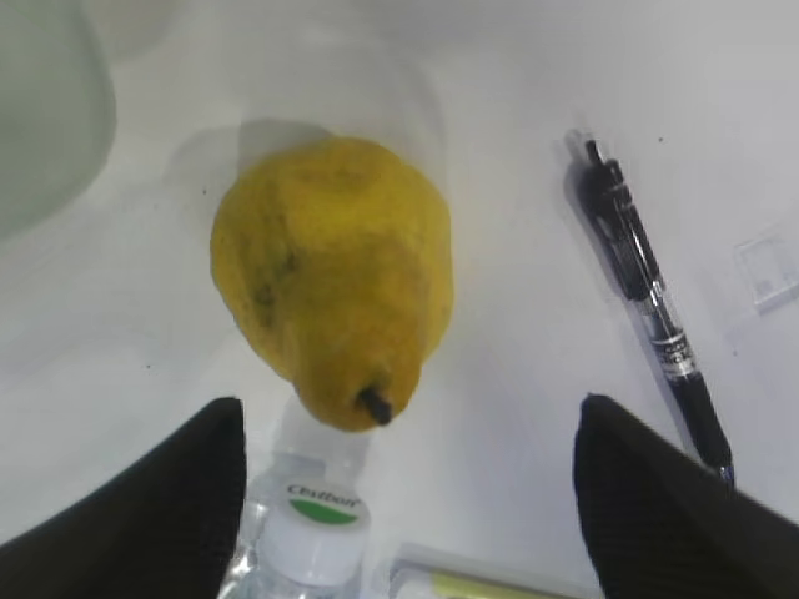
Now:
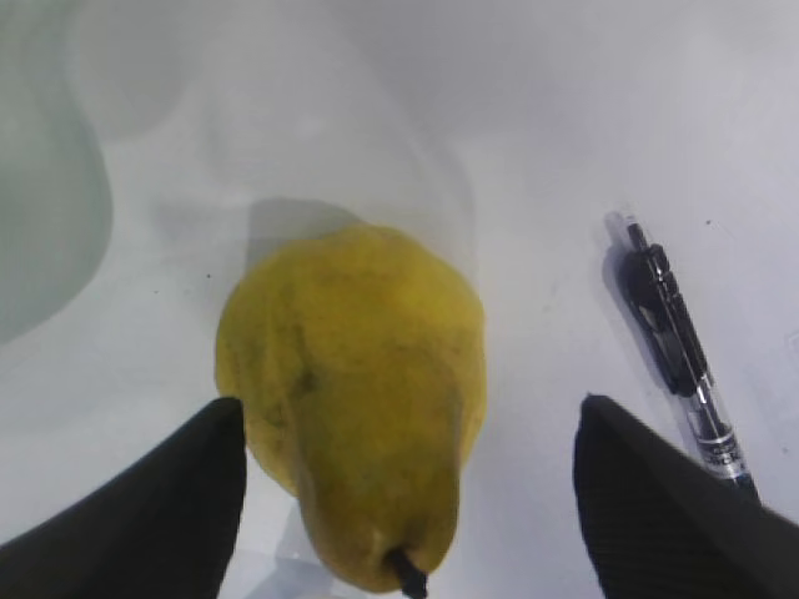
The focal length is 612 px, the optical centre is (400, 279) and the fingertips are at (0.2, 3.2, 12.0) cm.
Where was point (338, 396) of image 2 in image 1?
[317, 272]
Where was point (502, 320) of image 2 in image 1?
[471, 232]
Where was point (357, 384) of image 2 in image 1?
[333, 262]
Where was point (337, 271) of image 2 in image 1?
[315, 169]
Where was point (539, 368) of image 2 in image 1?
[506, 276]
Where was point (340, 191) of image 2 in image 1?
[320, 111]
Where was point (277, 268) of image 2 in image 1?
[263, 169]
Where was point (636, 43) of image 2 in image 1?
out of view
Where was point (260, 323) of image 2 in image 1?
[248, 217]
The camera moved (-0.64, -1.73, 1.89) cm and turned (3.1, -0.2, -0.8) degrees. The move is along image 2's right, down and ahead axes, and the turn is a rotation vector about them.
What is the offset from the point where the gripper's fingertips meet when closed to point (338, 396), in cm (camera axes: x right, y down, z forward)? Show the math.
Same point in image 1: (317, 272)
Lens distortion: small
Corrected for the turn = (317, 272) rotated by (-3.1, 0.2, 0.8) degrees = (319, 304)
Shift in y = 304 - 396 = -92 px
Pixels from centre = 304 - 279 = 25 px
Depth = (focal length * move down - pixels from centre * move ahead) / shift = (612 * (-1.73) - 25 * 1.89) / (-92) = (-1058.76 - 47.25) / (-92) = -1106.01 / (-92) = 12.0 cm
Right of the camera = (x - centre x) * depth / focal length = (338 - 400) * 12.0 / 612 = -1.2 cm
Down from the camera = (y - centre y) * depth / focal length = (396 - 279) * 12.0 / 612 = 2.3 cm
Offset = (right, down, depth) - fingertips = (-1.2, 2.3, 12.0) - (0.2, 3.2, 12.0) = (-1.4, -0.9, 0.0) cm
Between the fingers? yes
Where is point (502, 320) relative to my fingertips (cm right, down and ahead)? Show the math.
Same point in image 1: (471, 232)
Lens distortion: small
Corrected for the turn = (471, 232) rotated by (-3.1, 0.2, 0.8) degrees = (473, 266)
Shift in y = 266 - 320 = -54 px
Pixels from centre = 266 - 279 = -13 px
Depth = (focal length * move down - pixels from centre * move ahead) / shift = (612 * (-1.73) - (-13) * 1.89) / (-54) = (-1058.76 - (-24.57)) / (-54) = -1034.19 / (-54) = 19.2 cm
Right of the camera = (x - centre x) * depth / focal length = (502 - 400) * 19.2 / 612 = 3.2 cm
Down from the camera = (y - centre y) * depth / focal length = (320 - 279) * 19.2 / 612 = 1.3 cm
Offset = (right, down, depth) - fingertips = (3.2, 1.3, 19.2) - (0.2, 3.2, 12.0) = (3.0, -1.9, 7.2) cm
Between the fingers? no
